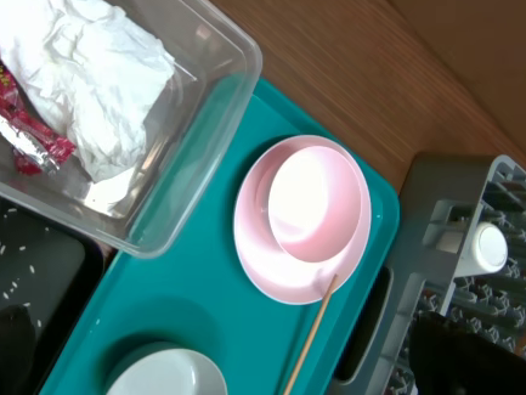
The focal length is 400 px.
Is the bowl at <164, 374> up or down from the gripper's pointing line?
In gripper coordinates, the vertical direction toward the bowl at <164, 374> is down.
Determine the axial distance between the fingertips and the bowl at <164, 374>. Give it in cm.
About 19.4 cm, forward only.
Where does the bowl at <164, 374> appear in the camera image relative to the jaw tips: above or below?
In the camera image, the bowl at <164, 374> is below the jaw tips.
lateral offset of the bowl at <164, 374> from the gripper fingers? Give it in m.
0.058 m left to line up with the bowl at <164, 374>.
